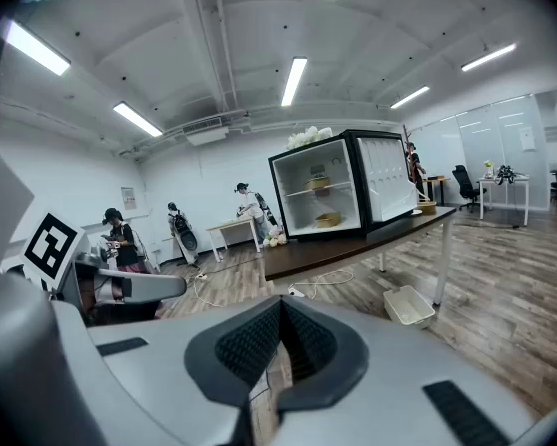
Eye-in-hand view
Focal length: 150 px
For this image, is point (292, 304) less than 0.2 m away from the camera?
Answer: Yes
What's the depth to the fridge at (329, 185)?
Answer: 0.734 m
What distance is point (336, 196) from the camera at?
Answer: 0.876 m
What's the depth to point (306, 160)?
Answer: 0.873 m
How far is point (336, 196) away from point (196, 198)?
Answer: 3.865 m
